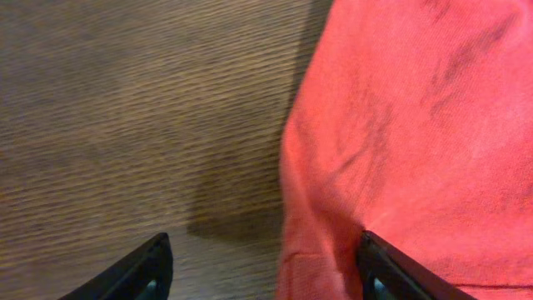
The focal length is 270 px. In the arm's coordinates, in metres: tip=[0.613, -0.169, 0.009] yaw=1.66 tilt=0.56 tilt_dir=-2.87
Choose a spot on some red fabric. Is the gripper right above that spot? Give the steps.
Red fabric: pixel (408, 146)
Spot straight below the gripper: (267, 240)
Gap right in the picture ≈ 0.052 m
Gap up in the picture ≈ 0.036 m
Picture right, in the arm's axes = (cos(yaw), sin(yaw)) = (cos(1.66), sin(1.66)) = (-0.089, 0.996)
Picture up, in the arm's axes = (-sin(yaw), cos(yaw)) = (-0.996, -0.089)
Move = gap right × picture right + gap up × picture up = 0.052 × (-0.089, 0.996) + 0.036 × (-0.996, -0.089) = (-0.040, 0.049) m
New position = tip + move = (0.613, -0.169) + (-0.040, 0.049) = (0.573, -0.120) m
Length of the move = √((-0.040)² + 0.049²) = 0.063 m
Lined up (within 0.02 m)? 0.063 ≥ 0.02, so no
